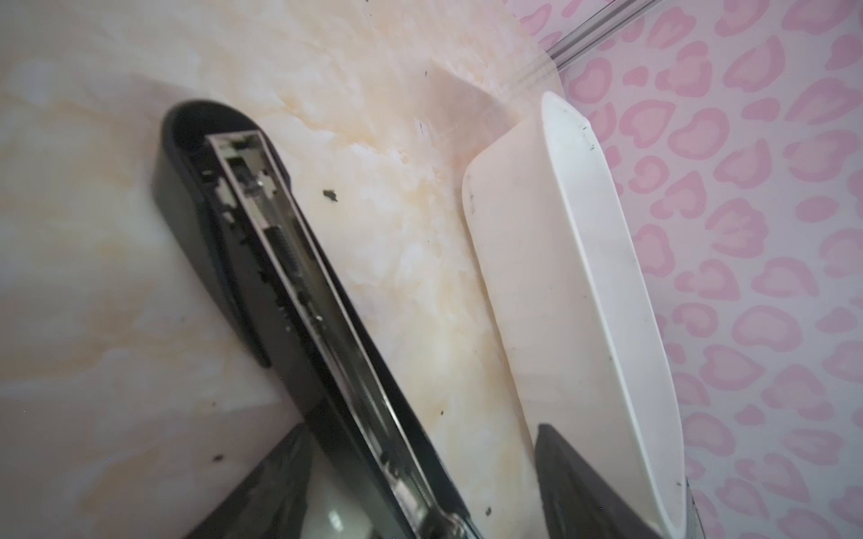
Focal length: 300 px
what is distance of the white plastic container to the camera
15.3 centimetres
